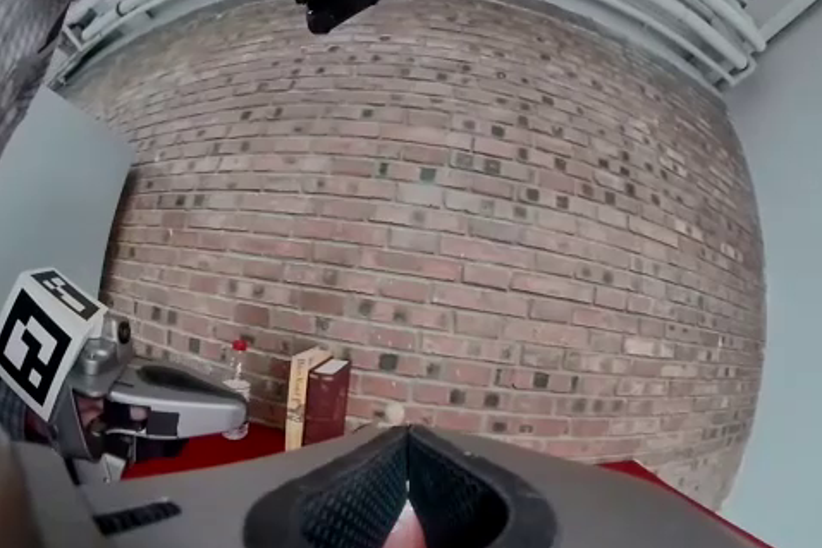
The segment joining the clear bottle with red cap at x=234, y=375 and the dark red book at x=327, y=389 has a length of 259 millimetres.
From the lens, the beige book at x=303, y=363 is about 428 millimetres away.
